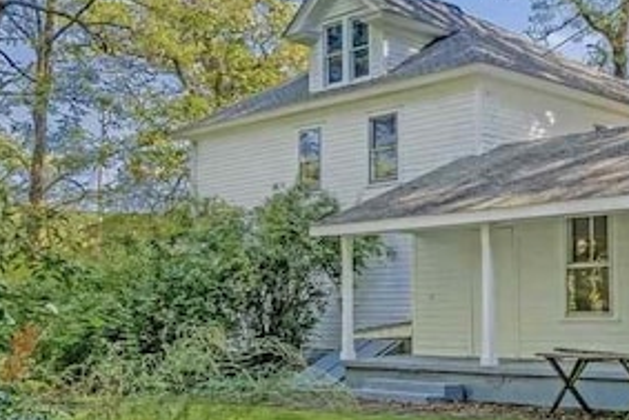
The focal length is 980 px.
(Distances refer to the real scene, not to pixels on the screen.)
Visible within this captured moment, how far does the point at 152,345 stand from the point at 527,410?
727cm

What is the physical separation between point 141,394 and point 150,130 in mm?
19154

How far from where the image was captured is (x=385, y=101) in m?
19.4

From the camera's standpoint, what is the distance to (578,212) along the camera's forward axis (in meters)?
12.1

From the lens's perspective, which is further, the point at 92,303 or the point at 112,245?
the point at 112,245

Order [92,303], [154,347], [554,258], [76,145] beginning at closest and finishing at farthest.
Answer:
[92,303]
[554,258]
[154,347]
[76,145]

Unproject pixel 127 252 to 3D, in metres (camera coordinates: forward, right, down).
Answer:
(18.17, -3.25, 0.73)

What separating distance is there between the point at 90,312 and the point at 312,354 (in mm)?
12510

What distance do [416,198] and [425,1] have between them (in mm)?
7568

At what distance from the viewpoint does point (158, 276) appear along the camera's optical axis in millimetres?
17351

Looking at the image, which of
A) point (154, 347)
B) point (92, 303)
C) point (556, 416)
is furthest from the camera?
point (154, 347)

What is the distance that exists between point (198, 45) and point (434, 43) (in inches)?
394

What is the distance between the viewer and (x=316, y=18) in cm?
2123

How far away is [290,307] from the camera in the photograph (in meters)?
17.8

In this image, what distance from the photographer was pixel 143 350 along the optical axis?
55.3 feet

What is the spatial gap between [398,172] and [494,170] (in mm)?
3703

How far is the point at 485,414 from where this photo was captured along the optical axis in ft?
38.7

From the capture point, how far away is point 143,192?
24.6 metres

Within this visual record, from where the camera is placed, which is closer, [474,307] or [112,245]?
[474,307]

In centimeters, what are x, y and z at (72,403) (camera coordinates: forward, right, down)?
(663, -152, 122)

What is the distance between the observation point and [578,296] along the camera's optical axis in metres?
14.0

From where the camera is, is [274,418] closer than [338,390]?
No

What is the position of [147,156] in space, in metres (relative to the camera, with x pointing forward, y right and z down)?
(23.73, -3.83, -1.27)
